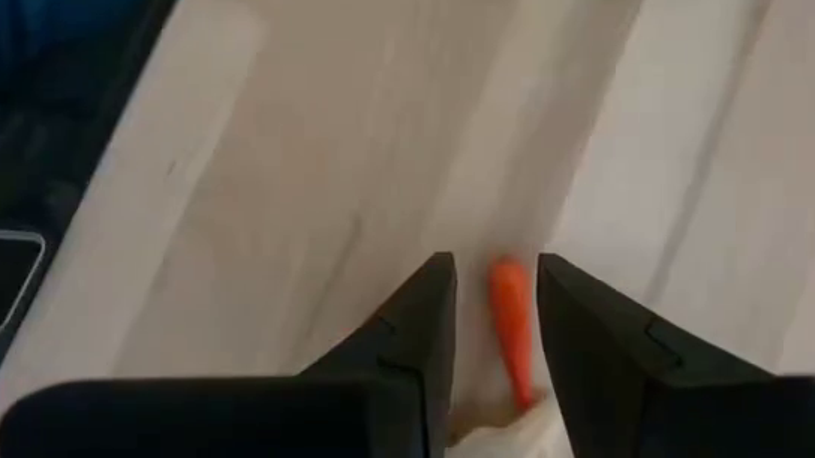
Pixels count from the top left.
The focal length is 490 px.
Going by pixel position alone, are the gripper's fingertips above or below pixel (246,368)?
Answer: The gripper's fingertips appear above pixel (246,368) in the image.
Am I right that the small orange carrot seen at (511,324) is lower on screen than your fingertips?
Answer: Yes.
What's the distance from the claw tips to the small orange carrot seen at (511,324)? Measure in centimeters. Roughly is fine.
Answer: My estimate: 8 cm.
